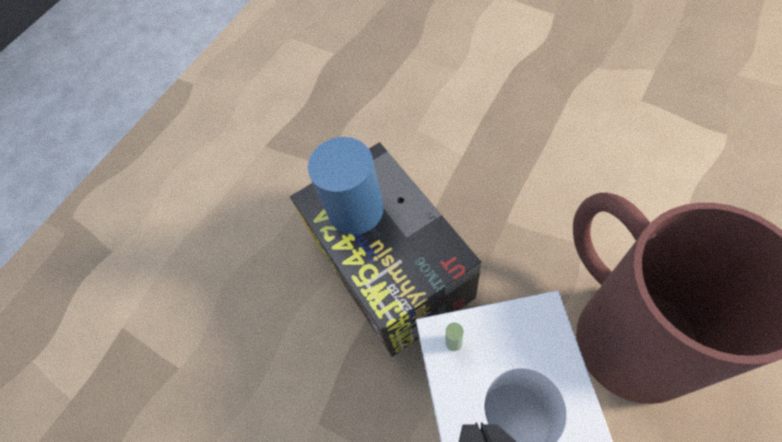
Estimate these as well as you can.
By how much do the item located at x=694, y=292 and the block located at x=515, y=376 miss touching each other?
Roughly 2.1 centimeters
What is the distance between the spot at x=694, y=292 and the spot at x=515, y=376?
Roughly 11.9 centimeters
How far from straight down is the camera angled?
Roughly 28 degrees
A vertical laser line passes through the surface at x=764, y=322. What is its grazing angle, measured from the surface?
Roughly 0 degrees
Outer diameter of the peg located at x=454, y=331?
Roughly 0.8 centimeters
